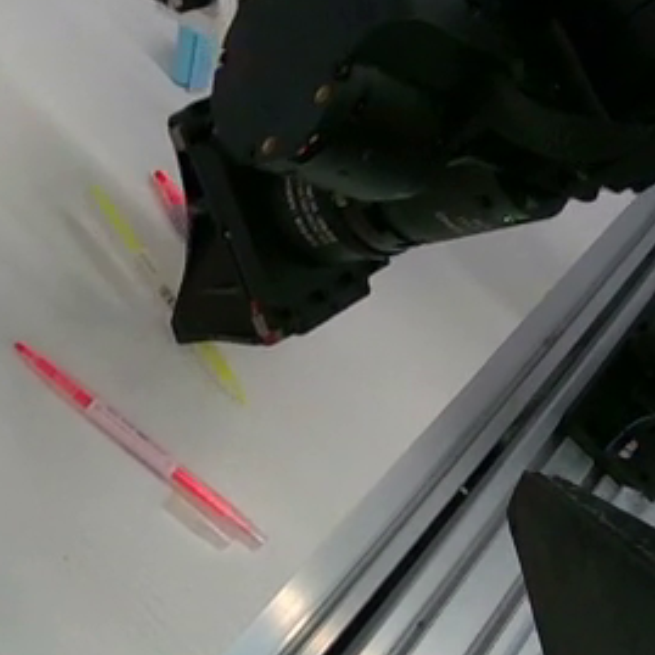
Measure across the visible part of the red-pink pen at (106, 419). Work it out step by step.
Physical size ~ 14.4 cm
Endpoints: (15, 346), (261, 543)
Size in the image = sqrt((261 - 15)**2 + (543 - 346)**2) = 315 px
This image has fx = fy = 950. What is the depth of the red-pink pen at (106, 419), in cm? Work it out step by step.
Depth = focal length * physical size / size in the image = 950 * 14.4 / 315 = 43.4 cm
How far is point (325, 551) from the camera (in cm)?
45.0
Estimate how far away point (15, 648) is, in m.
0.37
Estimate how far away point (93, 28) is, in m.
0.56
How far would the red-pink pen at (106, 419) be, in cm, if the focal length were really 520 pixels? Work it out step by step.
Depth = focal length * physical size / size in the image = 520 * 14.4 / 315 = 23.8 cm
